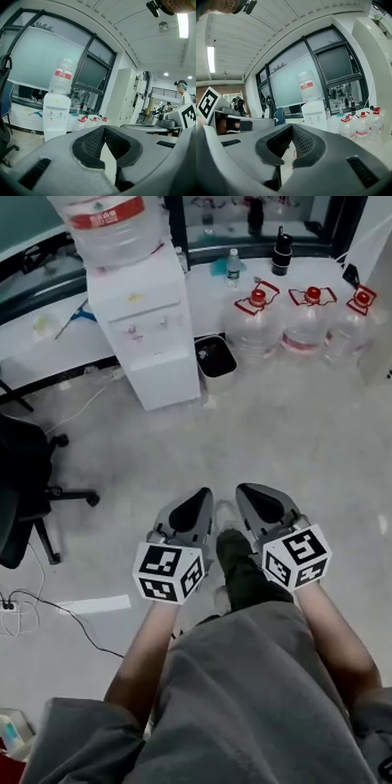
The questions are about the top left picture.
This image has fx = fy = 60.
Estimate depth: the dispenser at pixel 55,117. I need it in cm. 61.1
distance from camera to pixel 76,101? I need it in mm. 1556
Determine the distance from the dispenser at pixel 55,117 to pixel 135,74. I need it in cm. 186.5
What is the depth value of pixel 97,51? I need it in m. 1.380
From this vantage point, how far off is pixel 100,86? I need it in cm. 172.3
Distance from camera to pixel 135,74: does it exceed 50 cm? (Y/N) Y
